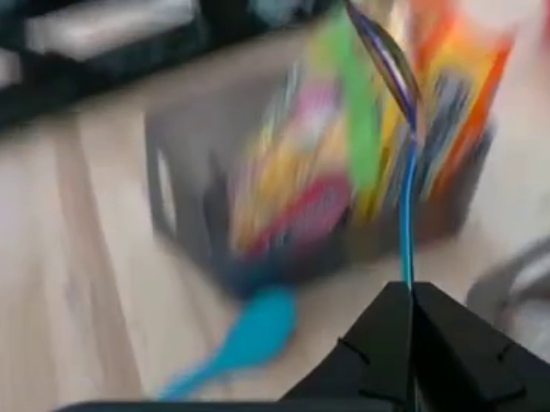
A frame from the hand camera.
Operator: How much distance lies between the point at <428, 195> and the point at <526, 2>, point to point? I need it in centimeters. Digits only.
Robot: 31.7
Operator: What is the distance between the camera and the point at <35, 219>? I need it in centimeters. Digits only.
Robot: 41.3
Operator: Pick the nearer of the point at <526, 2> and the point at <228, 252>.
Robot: point at <228, 252>
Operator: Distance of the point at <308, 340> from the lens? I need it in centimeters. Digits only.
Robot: 29.4
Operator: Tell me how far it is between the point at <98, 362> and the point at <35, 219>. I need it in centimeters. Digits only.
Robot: 14.8
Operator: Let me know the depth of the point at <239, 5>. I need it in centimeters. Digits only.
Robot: 49.2
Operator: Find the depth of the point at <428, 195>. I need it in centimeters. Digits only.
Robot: 28.9
